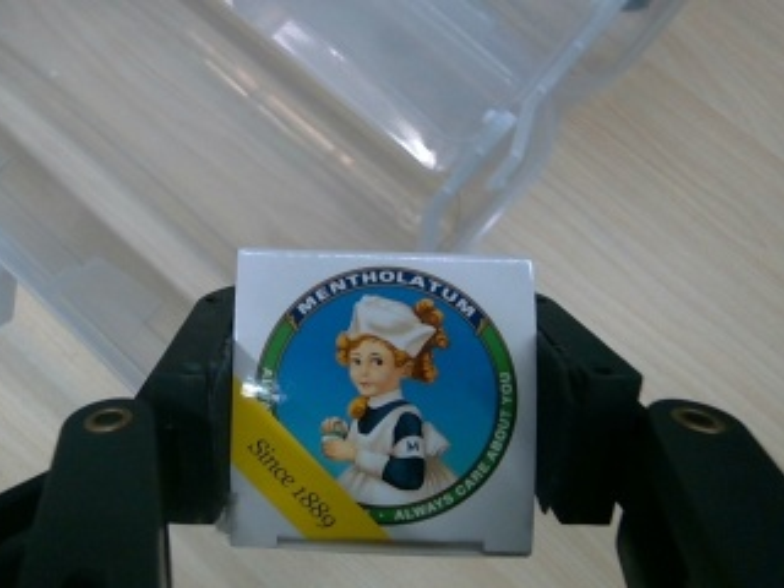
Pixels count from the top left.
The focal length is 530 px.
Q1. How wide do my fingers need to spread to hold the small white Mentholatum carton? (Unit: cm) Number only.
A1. 4.3

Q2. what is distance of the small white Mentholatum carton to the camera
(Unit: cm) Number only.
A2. 7.5

